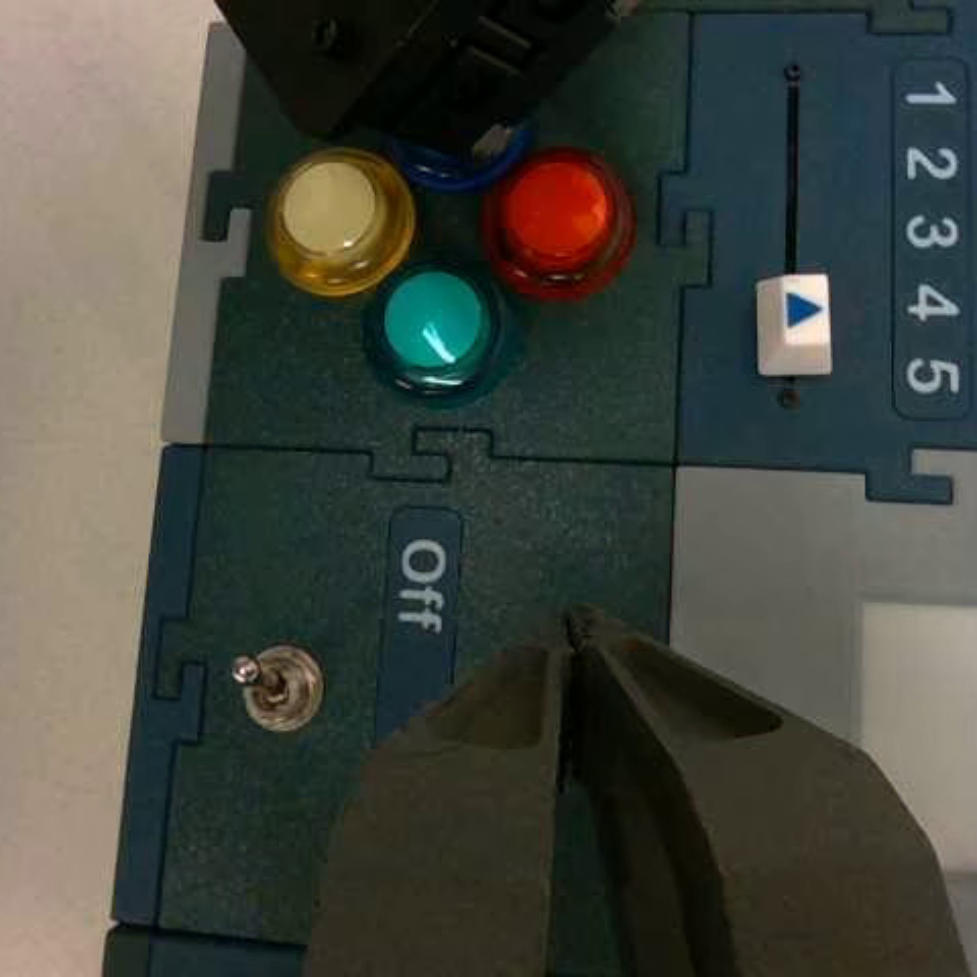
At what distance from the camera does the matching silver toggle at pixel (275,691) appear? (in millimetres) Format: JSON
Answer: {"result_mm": 168}
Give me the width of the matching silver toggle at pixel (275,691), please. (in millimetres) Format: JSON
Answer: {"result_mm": 15}
